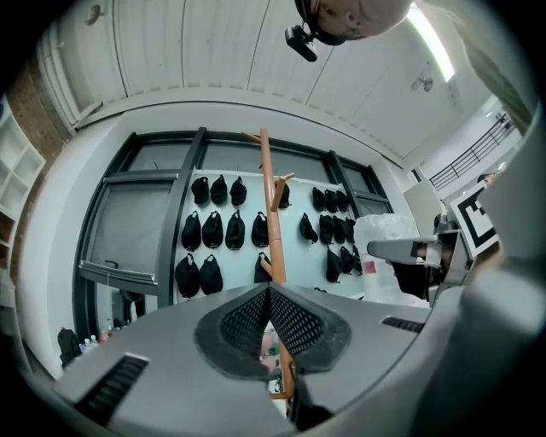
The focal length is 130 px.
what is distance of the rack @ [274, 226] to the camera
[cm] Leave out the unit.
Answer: 33.0
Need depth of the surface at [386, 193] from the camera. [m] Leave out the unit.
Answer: 1.571
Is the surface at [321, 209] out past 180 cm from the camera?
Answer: no
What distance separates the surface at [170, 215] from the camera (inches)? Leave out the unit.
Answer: 28.1
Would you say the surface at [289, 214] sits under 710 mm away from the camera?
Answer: no
